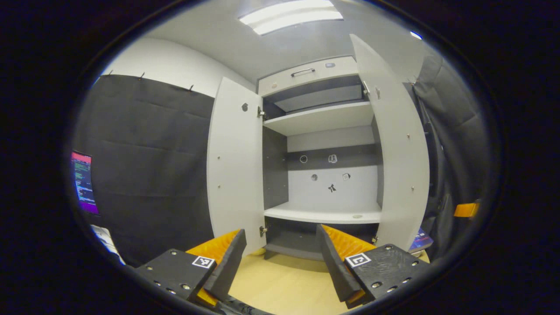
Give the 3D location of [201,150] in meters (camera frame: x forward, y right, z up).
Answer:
(1.288, -0.800, 0.101)

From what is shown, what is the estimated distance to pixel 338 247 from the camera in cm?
9.5

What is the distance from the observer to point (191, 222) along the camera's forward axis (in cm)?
98.8

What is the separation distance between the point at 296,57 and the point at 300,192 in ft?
7.300

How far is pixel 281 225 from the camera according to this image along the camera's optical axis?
2.453 feet

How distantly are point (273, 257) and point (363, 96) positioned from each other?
1.148 metres

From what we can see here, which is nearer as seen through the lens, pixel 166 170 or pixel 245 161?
pixel 245 161

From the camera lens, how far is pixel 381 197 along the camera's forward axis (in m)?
0.470

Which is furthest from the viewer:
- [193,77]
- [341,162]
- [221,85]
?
[193,77]

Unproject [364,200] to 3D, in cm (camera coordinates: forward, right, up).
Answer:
(61.2, 45.0, -24.7)

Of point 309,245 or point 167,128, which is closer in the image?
point 309,245

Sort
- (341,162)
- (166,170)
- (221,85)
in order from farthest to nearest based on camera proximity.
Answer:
(166,170), (341,162), (221,85)

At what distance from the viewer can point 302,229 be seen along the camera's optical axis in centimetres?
73.5

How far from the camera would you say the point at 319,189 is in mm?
753

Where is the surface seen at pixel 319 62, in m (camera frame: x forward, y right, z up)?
(0.502, 0.194, 0.526)

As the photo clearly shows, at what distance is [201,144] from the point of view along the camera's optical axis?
51.12 inches

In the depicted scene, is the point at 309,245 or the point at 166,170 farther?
the point at 166,170

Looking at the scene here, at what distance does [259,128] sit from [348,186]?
22.29 inches

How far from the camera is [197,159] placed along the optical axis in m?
1.219

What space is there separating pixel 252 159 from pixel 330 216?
0.414 m

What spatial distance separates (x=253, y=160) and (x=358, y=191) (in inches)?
22.01

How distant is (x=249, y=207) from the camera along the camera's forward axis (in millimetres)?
520

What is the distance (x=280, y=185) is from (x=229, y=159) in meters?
0.394
